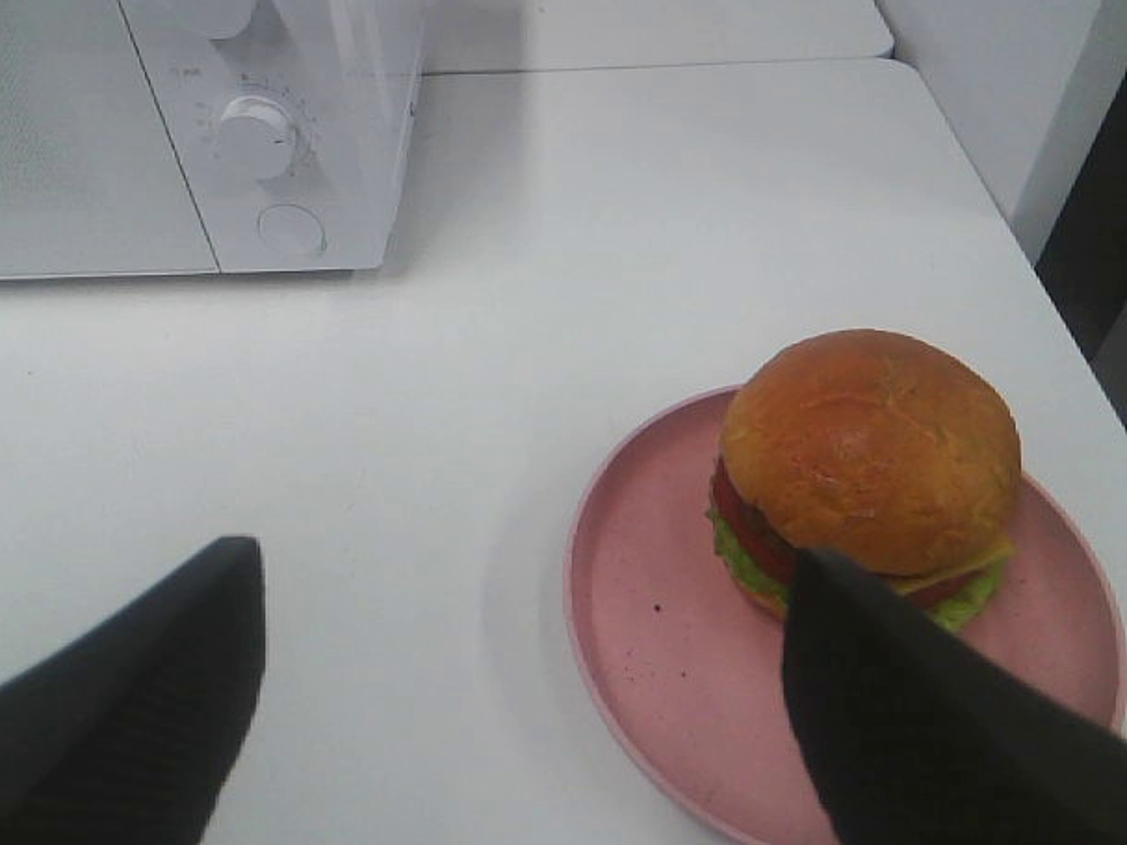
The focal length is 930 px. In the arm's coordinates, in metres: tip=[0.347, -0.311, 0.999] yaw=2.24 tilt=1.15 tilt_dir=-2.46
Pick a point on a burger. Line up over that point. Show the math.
Burger: at (871, 472)
Where the gripper would land: below the image
Offset right in the image ≈ 0.113 m
Offset up in the image ≈ 0.132 m
Image right, in the arm's axes = (cos(yaw), sin(yaw)) = (cos(2.24), sin(2.24)) = (-0.620, 0.784)
Image up, in the arm's axes = (-sin(yaw), cos(yaw)) = (-0.784, -0.620)
Move = offset right * image right + offset up * image up = 0.113 * (-0.620, 0.784) + 0.132 * (-0.784, -0.620) = (-0.174, 0.007) m
New position = tip + move = (0.347, -0.311) + (-0.174, 0.007) = (0.173, -0.304) m
Length of the move = sqrt((-0.174)^2 + 0.007^2) = 0.174 m
Lined up before the move (within 0.02 m)? 0.174 >= 0.02, so no
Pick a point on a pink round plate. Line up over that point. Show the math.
Pink round plate: at (663, 643)
Where the gripper would land: below the image
Offset right in the image ≈ 0.051 m
Offset up in the image ≈ 0.121 m
Image right, in the arm's axes = (cos(yaw), sin(yaw)) = (cos(2.24), sin(2.24)) = (-0.620, 0.784)
Image up, in the arm's axes = (-sin(yaw), cos(yaw)) = (-0.784, -0.620)
Move = offset right * image right + offset up * image up = 0.051 * (-0.620, 0.784) + 0.121 * (-0.784, -0.620) = (-0.126, -0.035) m
New position = tip + move = (0.347, -0.311) + (-0.126, -0.035) = (0.221, -0.346) m
Length of the move = sqrt((-0.126)^2 + (-0.035)^2) = 0.131 m
Lined up before the move (within 0.02 m)? 0.131 >= 0.02, so no
